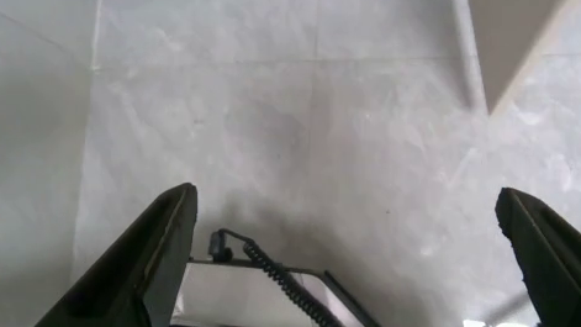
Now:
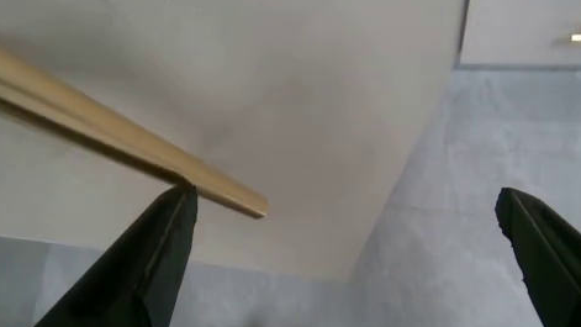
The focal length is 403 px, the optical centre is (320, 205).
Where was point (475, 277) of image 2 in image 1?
[479, 105]
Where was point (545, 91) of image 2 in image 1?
out of view
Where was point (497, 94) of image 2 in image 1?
out of view
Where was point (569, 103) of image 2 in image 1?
out of view
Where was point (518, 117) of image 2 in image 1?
out of view
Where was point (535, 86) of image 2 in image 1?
out of view
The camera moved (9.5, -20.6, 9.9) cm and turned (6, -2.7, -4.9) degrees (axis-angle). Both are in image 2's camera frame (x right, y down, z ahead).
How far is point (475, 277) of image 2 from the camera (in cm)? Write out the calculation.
Same point in image 1: (479, 105)
Lens distortion: small
Without the rotation = (479, 105) rotated by (-6, 2.7, 4.9) degrees = (504, 162)
Disparity in y = 162 - 277 = -115 px
Pixels from centre = 162 - 205 = -43 px
Depth = (focal length * move down - pixels from centre * move ahead) / disparity = (403 * (-20.6) - (-43) * 9.9) / (-115) = (-8301.8 - (-425.7)) / (-115) = -7876.1 / (-115) = 68.5 cm
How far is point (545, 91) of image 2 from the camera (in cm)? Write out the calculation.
Same point in image 1: out of view, so can't triangulate
Estimated depth: about 72.9 cm
